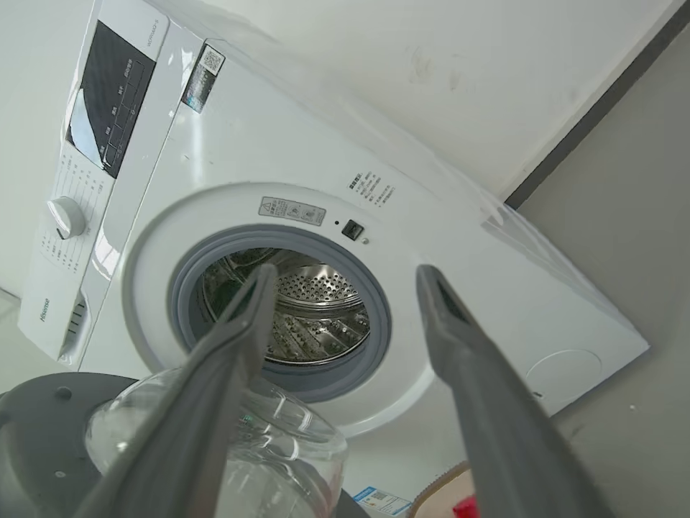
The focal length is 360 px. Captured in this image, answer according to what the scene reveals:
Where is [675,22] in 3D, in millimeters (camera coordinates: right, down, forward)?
(769, -549, 787)

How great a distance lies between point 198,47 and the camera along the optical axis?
0.35 meters

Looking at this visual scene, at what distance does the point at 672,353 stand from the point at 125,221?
795 mm

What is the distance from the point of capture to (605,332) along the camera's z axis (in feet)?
1.65

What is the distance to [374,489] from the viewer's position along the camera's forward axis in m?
0.73

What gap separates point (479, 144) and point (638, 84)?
1.290ft

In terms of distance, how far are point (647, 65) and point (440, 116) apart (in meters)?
0.50

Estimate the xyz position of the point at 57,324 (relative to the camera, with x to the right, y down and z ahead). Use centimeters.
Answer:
(-47.1, 10.8, 56.4)

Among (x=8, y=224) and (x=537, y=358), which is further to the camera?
(x=8, y=224)

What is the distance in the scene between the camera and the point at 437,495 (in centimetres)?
57.5

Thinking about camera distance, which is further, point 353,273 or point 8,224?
point 8,224

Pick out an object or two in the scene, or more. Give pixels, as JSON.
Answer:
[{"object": "drum", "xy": [313, 309]}]

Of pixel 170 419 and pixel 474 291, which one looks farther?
pixel 474 291

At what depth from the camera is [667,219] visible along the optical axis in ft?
2.05

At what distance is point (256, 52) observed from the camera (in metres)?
0.45

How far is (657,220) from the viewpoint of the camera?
0.64 metres

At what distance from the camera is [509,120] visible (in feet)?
3.04

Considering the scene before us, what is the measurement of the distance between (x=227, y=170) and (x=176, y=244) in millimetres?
146
